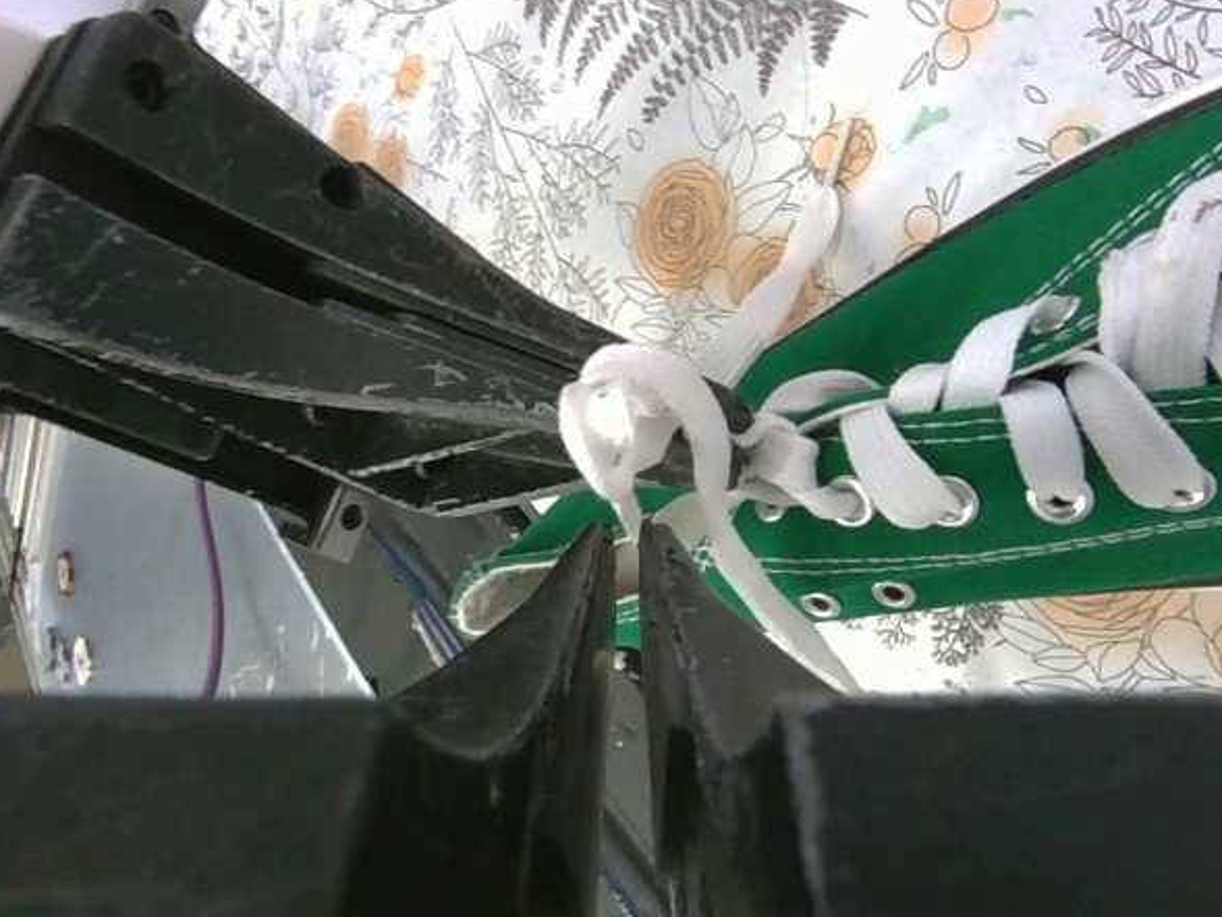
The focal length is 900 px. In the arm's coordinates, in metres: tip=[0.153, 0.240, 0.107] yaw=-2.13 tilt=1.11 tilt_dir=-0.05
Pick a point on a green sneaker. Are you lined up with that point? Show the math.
Green sneaker: pixel (1206, 409)
Spot straight below the gripper: (773, 524)
Offset right in the image ~ 0.073 m
Offset up in the image ~ 0.021 m
Image right, in the arm's axes = (cos(yaw), sin(yaw)) = (cos(-2.13), sin(-2.13)) = (-0.531, -0.848)
Image up, in the arm's axes = (-sin(yaw), cos(yaw)) = (0.848, -0.531)
Move = offset right * image right + offset up * image up = 0.073 * (-0.531, -0.848) + 0.021 * (0.848, -0.531) = (-0.021, -0.073) m
Target = tip + move = (0.153, 0.240) + (-0.021, -0.073) = (0.132, 0.167) m
Length of the move = sqrt((-0.021)**2 + (-0.073)**2) = 0.076 m
Lined up (within 0.02 m)? 0.076 >= 0.02, so no
